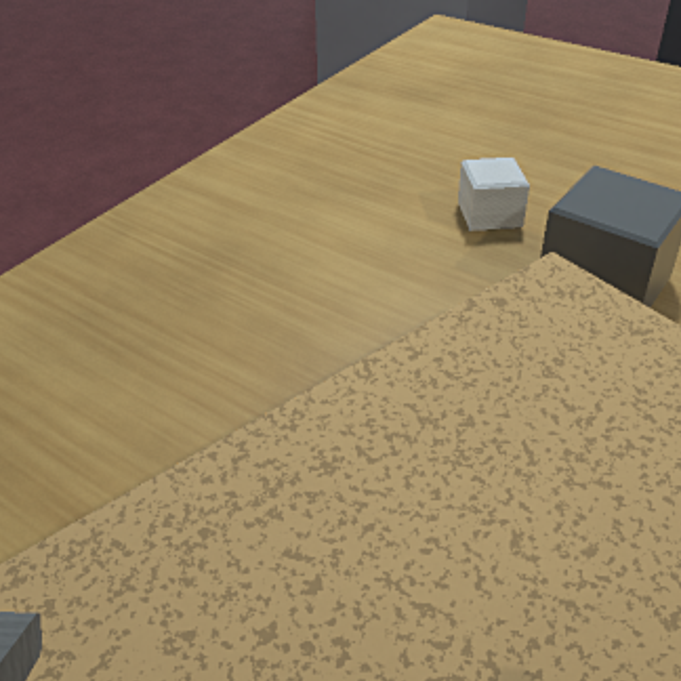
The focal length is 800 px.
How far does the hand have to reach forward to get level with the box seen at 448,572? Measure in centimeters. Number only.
5.2

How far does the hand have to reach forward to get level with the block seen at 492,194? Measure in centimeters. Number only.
22.0

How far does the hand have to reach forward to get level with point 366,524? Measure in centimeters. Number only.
6.2

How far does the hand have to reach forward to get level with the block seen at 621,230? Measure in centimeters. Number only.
16.3

